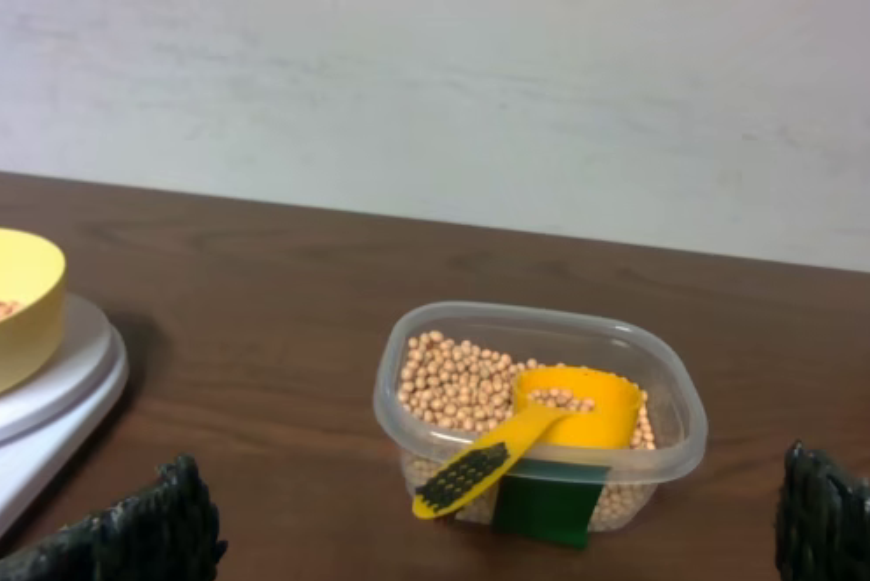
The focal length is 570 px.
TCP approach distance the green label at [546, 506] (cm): 13.5
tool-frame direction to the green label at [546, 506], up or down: down
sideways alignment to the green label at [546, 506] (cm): 2.9 to the right
